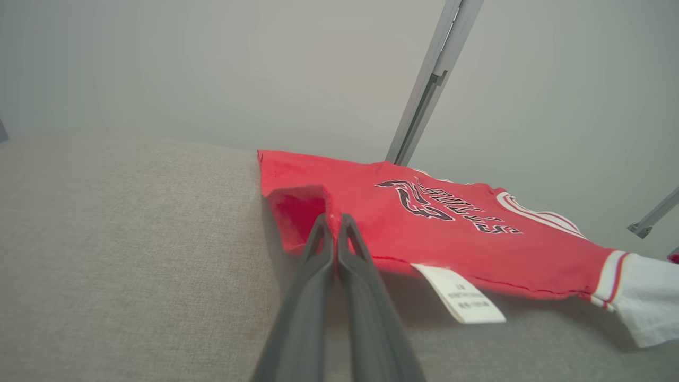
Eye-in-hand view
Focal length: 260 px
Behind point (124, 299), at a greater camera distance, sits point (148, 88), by 33.3 cm.
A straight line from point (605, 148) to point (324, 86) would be 80.4 cm long.
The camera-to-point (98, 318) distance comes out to 14.8 cm.
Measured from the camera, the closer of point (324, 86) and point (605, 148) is point (324, 86).
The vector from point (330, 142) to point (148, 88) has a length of 37.7 cm.
